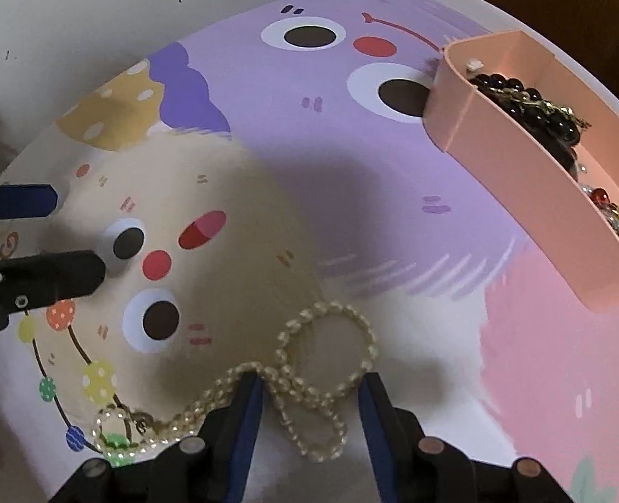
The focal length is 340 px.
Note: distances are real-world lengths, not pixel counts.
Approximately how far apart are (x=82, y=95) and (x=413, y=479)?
34.0 centimetres

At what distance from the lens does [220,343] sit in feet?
0.43

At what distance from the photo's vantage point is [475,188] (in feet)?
0.54

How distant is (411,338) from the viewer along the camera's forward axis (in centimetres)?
13.1

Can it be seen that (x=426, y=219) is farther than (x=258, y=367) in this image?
Yes

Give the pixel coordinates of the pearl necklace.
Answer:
[309, 383]

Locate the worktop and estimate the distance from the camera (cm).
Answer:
(556, 356), 12.6 cm

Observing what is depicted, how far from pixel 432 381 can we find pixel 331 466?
0.05 metres

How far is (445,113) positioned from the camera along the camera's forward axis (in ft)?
0.52

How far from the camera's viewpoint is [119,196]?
0.16 meters

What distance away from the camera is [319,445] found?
0.11 m

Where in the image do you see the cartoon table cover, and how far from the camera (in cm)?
(364, 191), 16.2 cm

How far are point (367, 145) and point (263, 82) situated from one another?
85mm

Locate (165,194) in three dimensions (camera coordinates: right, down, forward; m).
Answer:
(-0.074, -0.031, 0.162)

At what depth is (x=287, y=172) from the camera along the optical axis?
0.546ft

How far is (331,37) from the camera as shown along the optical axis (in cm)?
22.8

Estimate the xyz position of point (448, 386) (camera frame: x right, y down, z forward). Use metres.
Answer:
(0.058, 0.055, 0.122)

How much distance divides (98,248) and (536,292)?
0.23 m

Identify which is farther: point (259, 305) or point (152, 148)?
point (152, 148)

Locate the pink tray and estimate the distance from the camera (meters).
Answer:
(556, 180), 0.120 meters
